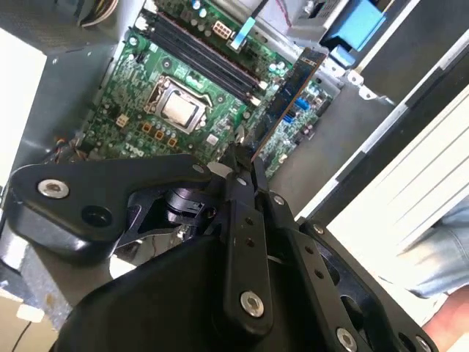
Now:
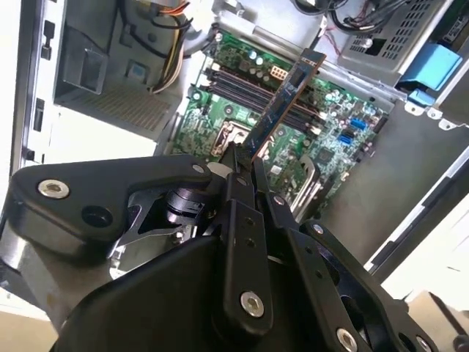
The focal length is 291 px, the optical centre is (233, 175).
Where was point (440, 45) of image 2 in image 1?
[366, 1]
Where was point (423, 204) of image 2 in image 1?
[336, 179]
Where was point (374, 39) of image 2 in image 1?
[318, 3]
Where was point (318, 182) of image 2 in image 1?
hidden
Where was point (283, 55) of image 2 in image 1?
[230, 13]
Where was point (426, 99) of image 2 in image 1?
[345, 57]
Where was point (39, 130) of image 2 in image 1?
out of view
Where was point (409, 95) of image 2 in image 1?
[330, 52]
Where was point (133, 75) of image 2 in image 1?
[64, 4]
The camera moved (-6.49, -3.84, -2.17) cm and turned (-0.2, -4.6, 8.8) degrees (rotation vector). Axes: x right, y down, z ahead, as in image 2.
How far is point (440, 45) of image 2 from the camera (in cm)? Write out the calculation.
Same point in image 1: (366, 1)
Lens distortion: small
Without the rotation = (366, 1) rotated by (0.2, 4.6, -8.8) degrees = (366, -28)
Parallax in x = 366 − 440 = -74 px
Pixels from centre = 366 − 233 = 133 px
Depth = (focal length × move right − pixels from centre × move ahead) / parallax = (291 × (-6.49) − 133 × (-2.17)) / (-74) = (-1888.59 − (-288.61)) / (-74) = -1599.98 / (-74) = 21.6 cm
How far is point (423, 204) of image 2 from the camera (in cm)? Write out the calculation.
Same point in image 1: (336, 179)
Lens distortion: small
Without the rotation = (336, 179) rotated by (0.2, 4.6, -8.8) degrees = (362, 160)
Parallax in x = 362 − 423 = -61 px
Pixels from centre = 362 − 233 = 129 px
Depth = (focal length × move right − pixels from centre × move ahead) / parallax = (291 × (-6.49) − 129 × (-2.17)) / (-61) = (-1888.59 − (-279.93)) / (-61) = -1608.66 / (-61) = 26.4 cm
